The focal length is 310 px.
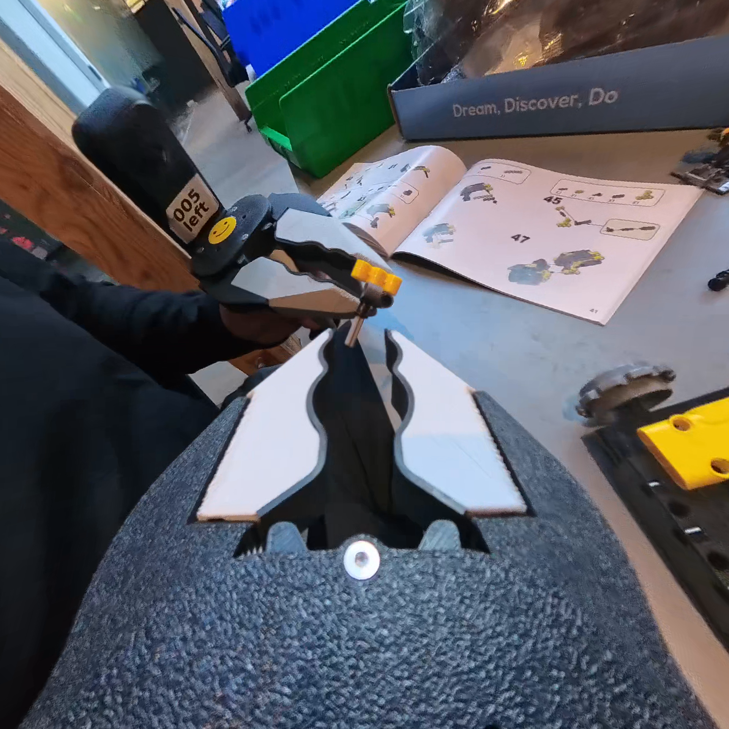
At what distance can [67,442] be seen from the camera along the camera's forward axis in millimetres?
178

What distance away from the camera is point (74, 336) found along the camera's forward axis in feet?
0.77

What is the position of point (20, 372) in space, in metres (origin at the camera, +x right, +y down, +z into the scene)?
(-0.203, 0.005, 0.181)

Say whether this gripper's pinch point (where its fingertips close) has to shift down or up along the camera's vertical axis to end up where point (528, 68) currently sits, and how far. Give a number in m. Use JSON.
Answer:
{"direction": "up", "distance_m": 0.238}

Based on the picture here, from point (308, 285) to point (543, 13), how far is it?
33.0 centimetres

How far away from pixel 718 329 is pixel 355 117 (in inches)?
17.80

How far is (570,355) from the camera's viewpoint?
18.2cm

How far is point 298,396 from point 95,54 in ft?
20.88

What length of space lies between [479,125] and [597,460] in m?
0.35

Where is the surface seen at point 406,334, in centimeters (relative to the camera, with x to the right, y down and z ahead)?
(3.3, -2.4, 24.0)

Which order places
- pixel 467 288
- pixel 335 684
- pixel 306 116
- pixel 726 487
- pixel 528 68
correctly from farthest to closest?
1. pixel 306 116
2. pixel 528 68
3. pixel 467 288
4. pixel 726 487
5. pixel 335 684

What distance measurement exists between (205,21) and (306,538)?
5.17 meters

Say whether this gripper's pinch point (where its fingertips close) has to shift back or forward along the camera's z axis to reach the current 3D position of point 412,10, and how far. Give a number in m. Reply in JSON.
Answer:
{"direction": "forward", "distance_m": 0.175}

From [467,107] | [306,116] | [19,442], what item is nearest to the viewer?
[19,442]

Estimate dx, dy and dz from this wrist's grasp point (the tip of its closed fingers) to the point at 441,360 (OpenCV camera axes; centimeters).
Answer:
(5.4, 1.1, 6.2)

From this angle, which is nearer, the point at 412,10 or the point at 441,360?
the point at 441,360

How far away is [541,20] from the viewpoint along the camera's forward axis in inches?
10.23

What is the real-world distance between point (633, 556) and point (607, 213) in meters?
0.22

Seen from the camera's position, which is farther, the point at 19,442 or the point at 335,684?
the point at 19,442

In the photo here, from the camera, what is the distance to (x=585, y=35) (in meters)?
0.25

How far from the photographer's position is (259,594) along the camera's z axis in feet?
0.16

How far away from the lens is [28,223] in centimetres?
327.3

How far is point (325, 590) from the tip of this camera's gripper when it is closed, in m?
0.12

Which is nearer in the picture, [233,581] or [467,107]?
[233,581]

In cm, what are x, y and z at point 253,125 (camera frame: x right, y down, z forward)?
(-130.6, -279.7, 358.5)

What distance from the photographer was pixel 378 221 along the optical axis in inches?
11.42

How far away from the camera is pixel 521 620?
1.77 inches
